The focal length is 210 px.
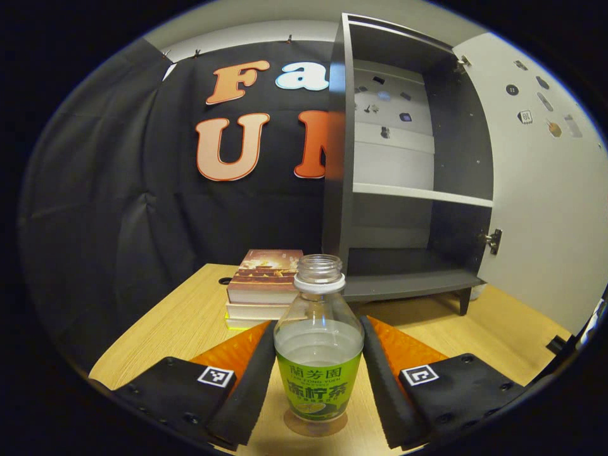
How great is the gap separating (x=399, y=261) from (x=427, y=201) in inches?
10.50

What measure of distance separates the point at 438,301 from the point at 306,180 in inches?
25.70

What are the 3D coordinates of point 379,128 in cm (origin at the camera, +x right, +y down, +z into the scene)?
(23.5, -36.4, 54.7)

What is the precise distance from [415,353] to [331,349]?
0.048 meters

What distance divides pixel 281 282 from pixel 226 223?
48.4 cm

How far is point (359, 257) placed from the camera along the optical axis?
526 millimetres

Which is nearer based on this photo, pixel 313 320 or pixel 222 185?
pixel 313 320

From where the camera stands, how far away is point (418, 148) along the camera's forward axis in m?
0.557

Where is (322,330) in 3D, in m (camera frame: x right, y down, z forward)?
(0.010, 0.067, 0.102)

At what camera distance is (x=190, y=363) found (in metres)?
0.066

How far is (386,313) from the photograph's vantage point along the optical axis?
1.452ft

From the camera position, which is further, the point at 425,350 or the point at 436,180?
the point at 436,180

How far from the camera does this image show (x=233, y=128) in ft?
2.329

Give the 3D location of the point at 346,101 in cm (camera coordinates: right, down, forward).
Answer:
(6.8, -24.9, 28.1)

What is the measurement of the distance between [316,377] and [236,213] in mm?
751

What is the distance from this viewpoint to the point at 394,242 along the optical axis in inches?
23.94

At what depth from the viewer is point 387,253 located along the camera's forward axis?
56.4 centimetres

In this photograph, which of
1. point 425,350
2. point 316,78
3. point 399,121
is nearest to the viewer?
point 425,350

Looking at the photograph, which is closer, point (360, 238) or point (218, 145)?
point (360, 238)

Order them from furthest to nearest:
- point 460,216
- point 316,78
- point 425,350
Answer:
point 316,78 → point 460,216 → point 425,350

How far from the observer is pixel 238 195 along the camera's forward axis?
0.758 metres

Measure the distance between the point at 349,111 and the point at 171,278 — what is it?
3.387 ft

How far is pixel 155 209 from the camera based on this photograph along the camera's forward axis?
0.730 meters
